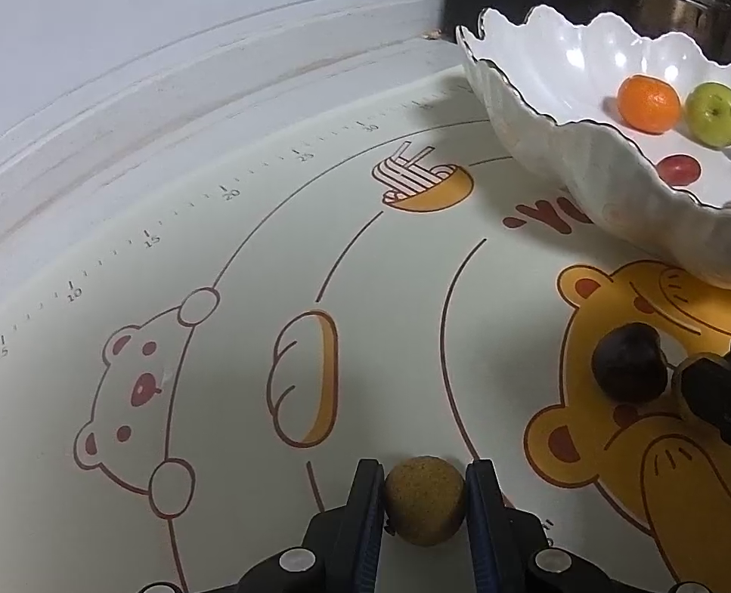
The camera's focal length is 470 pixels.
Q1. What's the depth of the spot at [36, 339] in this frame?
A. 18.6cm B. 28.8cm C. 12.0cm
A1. A

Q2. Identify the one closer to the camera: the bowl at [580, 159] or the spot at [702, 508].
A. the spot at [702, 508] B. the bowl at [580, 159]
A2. A

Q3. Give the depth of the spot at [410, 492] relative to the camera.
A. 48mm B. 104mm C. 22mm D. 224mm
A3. B

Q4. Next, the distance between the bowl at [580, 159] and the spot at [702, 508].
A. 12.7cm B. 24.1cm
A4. A

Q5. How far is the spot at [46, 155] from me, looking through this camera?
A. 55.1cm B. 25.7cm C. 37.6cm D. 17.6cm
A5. B

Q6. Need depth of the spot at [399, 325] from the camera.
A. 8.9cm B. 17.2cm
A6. B

